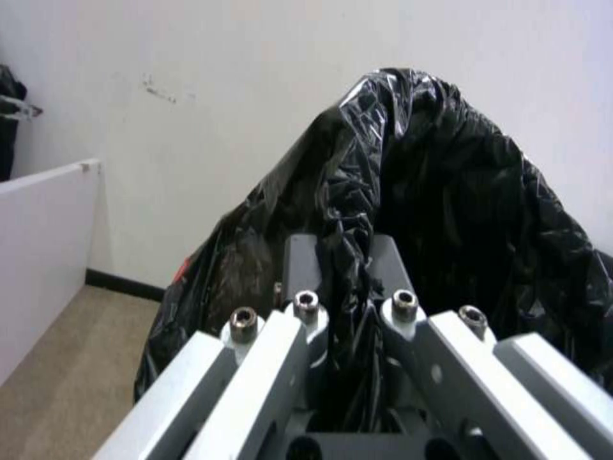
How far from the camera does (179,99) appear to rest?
1.278 m

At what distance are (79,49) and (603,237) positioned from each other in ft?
9.927

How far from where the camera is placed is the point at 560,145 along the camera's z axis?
181.6cm

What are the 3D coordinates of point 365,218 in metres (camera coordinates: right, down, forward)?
(0.024, -0.002, 0.122)

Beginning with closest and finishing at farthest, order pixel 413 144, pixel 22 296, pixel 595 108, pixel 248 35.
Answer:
1. pixel 413 144
2. pixel 22 296
3. pixel 248 35
4. pixel 595 108

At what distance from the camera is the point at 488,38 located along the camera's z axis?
5.129 ft

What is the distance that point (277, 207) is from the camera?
145 millimetres

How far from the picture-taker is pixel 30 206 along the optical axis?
2.472 ft

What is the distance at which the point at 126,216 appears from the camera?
1294 millimetres

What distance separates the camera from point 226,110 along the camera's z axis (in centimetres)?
133.1

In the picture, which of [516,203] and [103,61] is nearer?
[516,203]

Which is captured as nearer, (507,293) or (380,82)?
(380,82)

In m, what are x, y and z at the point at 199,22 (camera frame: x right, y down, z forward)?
(-0.427, -0.613, 1.243)

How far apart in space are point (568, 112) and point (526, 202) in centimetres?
213.7

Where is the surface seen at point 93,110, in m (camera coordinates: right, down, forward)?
(-0.832, -0.338, 1.206)

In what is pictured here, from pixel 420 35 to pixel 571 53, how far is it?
95.0 centimetres

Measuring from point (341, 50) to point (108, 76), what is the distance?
3.165 feet

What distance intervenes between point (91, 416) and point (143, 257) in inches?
24.13

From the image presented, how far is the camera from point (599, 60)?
69.01 inches

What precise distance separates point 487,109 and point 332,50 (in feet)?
2.930

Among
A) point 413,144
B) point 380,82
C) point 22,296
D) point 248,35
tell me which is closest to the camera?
point 380,82

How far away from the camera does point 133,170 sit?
1276 millimetres

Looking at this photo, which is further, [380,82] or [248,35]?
[248,35]
